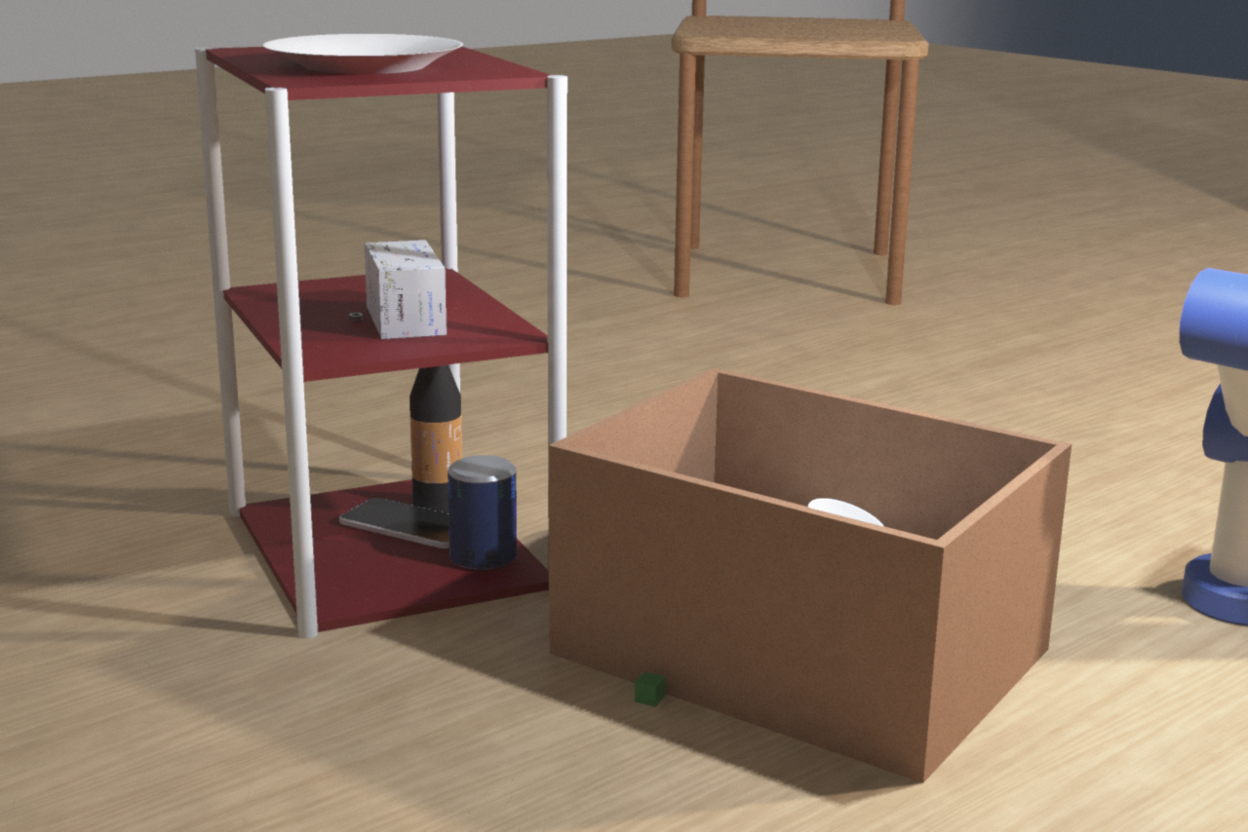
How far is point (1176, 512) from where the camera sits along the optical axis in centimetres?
192.5

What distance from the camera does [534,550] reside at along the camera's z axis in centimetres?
179.4

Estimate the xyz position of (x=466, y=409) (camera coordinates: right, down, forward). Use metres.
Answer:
(-0.224, -0.009, 2.252)

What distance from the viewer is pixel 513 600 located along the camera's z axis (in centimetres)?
167.3

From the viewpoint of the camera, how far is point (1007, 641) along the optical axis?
1.47 meters

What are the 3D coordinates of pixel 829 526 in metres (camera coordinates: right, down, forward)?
(0.173, 0.093, 1.335)

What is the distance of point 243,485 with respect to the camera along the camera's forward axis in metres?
1.87

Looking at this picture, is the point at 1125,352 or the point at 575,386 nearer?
the point at 575,386

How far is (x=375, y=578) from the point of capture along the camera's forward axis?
66.77 inches

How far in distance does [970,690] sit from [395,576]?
633mm

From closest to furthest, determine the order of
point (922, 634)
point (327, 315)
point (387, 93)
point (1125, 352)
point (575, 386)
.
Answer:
1. point (922, 634)
2. point (387, 93)
3. point (327, 315)
4. point (575, 386)
5. point (1125, 352)

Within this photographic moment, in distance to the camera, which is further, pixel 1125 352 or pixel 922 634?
pixel 1125 352

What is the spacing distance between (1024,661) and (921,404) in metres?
0.82

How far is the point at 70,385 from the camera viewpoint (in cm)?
233.2

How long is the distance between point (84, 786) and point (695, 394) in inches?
28.28

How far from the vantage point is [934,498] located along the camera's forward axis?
5.248 ft

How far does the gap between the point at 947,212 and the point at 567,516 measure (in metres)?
2.29
